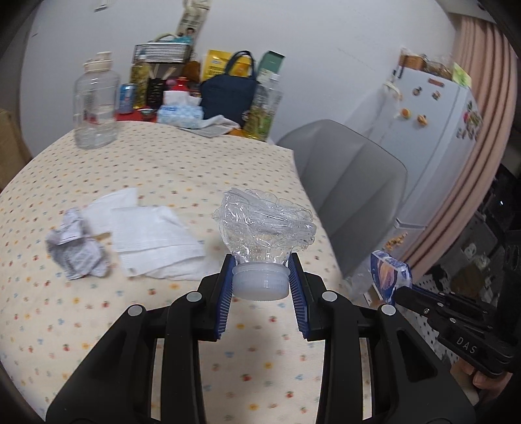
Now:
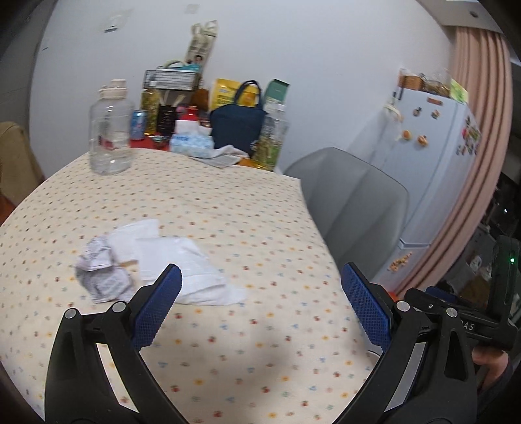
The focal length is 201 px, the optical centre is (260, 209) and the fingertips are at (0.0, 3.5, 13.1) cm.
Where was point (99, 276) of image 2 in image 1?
[70, 249]
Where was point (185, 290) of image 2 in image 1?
[159, 263]
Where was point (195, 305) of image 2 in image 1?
[170, 280]
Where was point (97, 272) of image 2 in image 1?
[68, 246]
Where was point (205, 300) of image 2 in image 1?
[181, 274]
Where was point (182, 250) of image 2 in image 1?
[160, 219]
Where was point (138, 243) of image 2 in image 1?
[114, 213]
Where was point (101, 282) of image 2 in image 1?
[72, 256]
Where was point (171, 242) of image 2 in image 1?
[148, 211]
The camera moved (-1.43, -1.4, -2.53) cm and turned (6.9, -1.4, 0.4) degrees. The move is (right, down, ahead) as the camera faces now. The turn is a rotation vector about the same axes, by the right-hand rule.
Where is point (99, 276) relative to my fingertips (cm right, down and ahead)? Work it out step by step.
Same point in image 1: (70, 249)
Lens distortion: too large to triangulate
Estimated depth ≈ 15.4 cm
Right of the camera ≈ -17.3 cm
Down from the camera ≈ 7.2 cm
From the fingertips = (right, down, depth) − fingertips = (-17.3, 7.2, 15.4) − (0.0, 3.5, 13.1) = (-17.3, 3.7, 2.3) cm
Would the fingertips close on that exact spot? no
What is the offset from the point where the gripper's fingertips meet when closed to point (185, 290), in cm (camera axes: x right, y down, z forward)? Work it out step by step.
Same point in image 1: (159, 263)
Lens distortion: too large to triangulate
Estimated depth ≈ 20.4 cm
Right of the camera ≈ -8.5 cm
Down from the camera ≈ 9.3 cm
From the fingertips = (right, down, depth) − fingertips = (-8.5, 9.3, 20.4) − (0.0, 3.5, 13.1) = (-8.5, 5.8, 7.3) cm
Would the fingertips close on that exact spot? no
